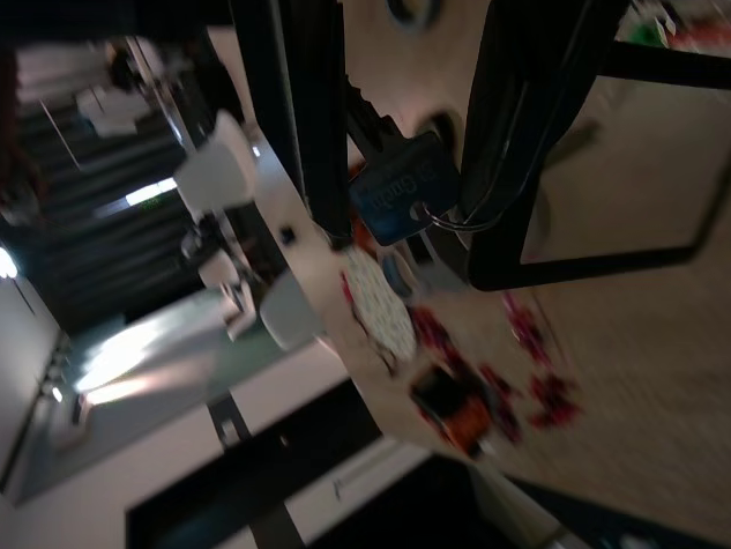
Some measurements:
* **camera range to pixel [625, 481]:** 38.1 cm
* **sensor-to-pixel [401, 332] distance:** 65.0 cm
* **camera range to pixel [491, 151]:** 8.4 cm
* **farther one between pixel [516, 99] and pixel [527, 295]:** pixel [527, 295]
* **more distant: pixel [529, 86] or pixel [410, 284]:** pixel [410, 284]
* **distance pixel [401, 332] to pixel [516, 99]:** 58.9 cm
